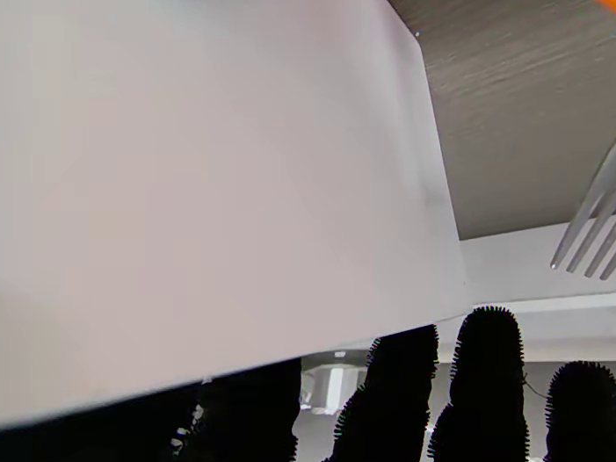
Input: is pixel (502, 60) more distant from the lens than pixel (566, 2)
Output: Yes
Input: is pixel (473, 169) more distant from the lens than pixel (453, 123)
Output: Yes
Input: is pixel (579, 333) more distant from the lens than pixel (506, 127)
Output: Yes
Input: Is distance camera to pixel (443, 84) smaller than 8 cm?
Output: No
